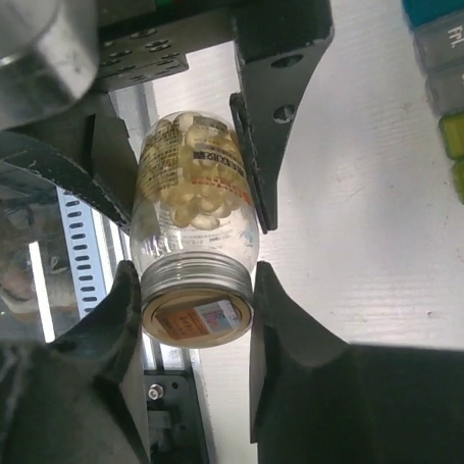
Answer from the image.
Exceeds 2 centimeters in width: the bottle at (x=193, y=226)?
yes
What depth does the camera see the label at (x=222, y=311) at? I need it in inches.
3.7 inches
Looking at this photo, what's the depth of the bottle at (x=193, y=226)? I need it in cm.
13.5 centimeters
